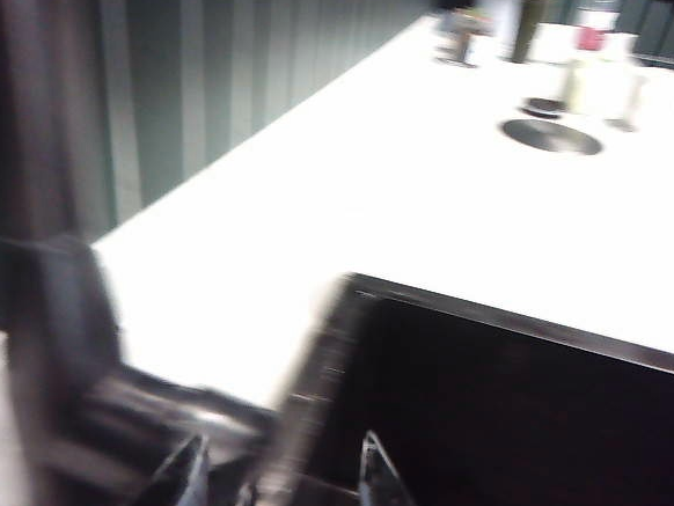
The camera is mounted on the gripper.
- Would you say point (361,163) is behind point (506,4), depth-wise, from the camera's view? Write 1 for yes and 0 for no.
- 0
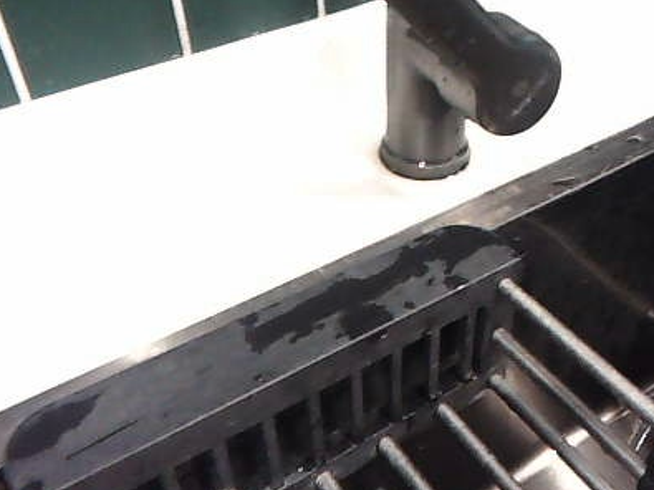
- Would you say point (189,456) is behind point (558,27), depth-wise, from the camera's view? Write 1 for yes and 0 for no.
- 0
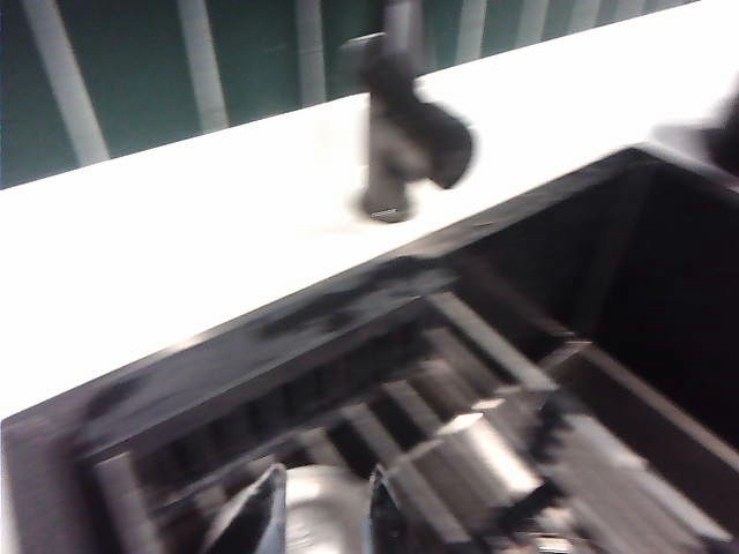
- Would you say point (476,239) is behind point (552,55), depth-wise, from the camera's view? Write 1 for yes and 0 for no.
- 0
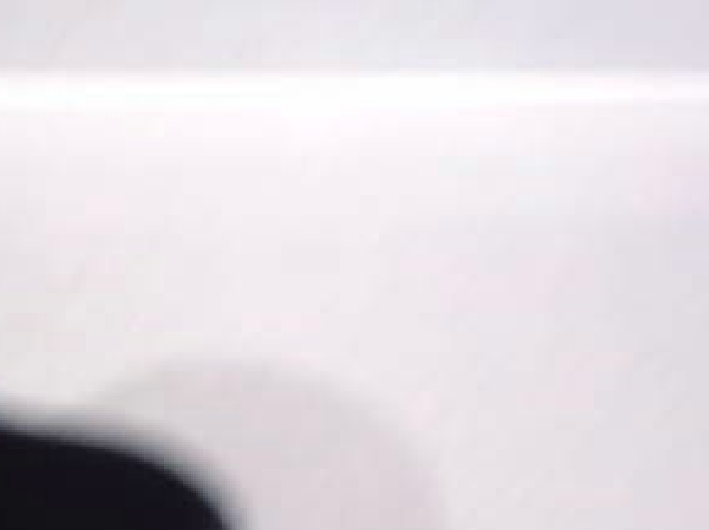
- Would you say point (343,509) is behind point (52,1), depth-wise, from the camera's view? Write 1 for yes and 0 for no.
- 0
